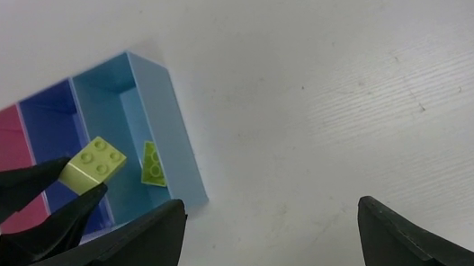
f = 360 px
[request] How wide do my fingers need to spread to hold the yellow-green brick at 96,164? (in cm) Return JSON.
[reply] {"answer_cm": 3.3}
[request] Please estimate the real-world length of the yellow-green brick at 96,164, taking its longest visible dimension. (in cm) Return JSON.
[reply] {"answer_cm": 4.9}
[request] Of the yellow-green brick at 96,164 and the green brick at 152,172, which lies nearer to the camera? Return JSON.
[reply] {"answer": "yellow-green brick"}
